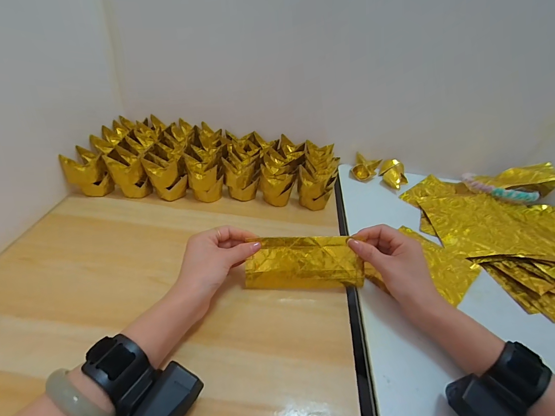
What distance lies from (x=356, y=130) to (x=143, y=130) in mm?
520

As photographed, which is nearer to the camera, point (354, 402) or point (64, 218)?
point (354, 402)

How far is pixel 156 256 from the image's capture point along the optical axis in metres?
0.389

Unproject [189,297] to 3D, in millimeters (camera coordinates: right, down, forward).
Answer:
(-87, 89, 276)

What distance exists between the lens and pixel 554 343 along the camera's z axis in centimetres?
33.5

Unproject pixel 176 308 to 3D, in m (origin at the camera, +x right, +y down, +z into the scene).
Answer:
(-0.097, 0.097, 0.267)

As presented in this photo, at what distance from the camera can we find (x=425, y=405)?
26.7 cm

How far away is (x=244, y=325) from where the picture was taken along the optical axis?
32.3cm

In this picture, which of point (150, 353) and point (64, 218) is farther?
point (64, 218)

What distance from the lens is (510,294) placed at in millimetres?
384

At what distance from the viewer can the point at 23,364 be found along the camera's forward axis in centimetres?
26.9

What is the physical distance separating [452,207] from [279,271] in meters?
0.360

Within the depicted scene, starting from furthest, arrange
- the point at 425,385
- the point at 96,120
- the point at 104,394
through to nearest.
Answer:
1. the point at 96,120
2. the point at 425,385
3. the point at 104,394

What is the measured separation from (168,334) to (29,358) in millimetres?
149

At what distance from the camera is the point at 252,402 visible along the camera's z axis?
10.31 inches

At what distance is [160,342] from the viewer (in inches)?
9.84

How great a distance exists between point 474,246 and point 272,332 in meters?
0.343

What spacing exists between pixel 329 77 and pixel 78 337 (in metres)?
0.746

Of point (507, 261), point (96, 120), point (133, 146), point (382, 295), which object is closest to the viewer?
point (382, 295)

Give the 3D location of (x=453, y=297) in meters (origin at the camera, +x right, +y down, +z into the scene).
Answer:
(0.232, 0.118, 0.367)

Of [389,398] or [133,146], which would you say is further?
[133,146]

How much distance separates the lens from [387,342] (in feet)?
1.025

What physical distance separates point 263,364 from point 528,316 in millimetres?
348
